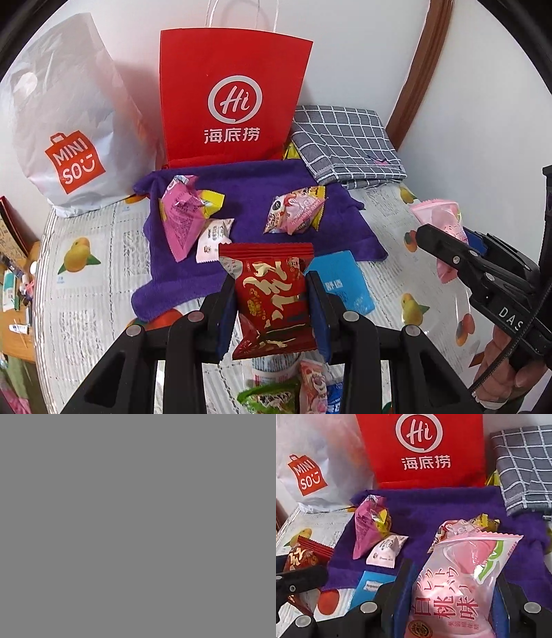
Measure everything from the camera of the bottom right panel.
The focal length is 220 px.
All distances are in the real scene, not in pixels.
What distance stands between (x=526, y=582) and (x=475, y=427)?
0.26 meters

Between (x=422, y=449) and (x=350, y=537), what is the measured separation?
0.21 metres

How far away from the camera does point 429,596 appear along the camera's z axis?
3.88 inches

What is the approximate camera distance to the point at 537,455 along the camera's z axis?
388 millimetres

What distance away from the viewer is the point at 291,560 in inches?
7.09

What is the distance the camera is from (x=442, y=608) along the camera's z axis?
95mm

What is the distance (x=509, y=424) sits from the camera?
42.9 centimetres

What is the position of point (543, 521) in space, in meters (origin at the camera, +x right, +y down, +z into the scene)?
(0.209, -0.005, 0.321)

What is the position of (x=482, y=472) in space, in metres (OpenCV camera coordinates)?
(0.129, -0.102, 0.401)

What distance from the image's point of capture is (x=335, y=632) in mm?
74

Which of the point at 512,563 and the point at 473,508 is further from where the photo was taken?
the point at 473,508

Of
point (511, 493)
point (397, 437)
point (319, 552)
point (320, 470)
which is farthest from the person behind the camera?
point (320, 470)

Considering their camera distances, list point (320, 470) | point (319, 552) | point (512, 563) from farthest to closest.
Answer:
point (320, 470)
point (512, 563)
point (319, 552)

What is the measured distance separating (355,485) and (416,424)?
7.81 inches

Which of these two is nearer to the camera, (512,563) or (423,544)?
(512,563)

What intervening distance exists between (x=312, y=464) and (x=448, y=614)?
1.442 ft

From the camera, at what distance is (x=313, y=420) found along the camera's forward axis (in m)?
0.36

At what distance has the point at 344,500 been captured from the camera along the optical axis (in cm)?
49.1

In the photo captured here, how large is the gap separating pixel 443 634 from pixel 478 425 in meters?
0.34

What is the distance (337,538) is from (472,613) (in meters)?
0.40

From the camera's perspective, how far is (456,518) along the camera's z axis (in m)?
0.40

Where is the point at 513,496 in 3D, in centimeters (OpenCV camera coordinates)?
(16.2, -4.7, 33.7)

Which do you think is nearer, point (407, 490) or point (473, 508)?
point (473, 508)
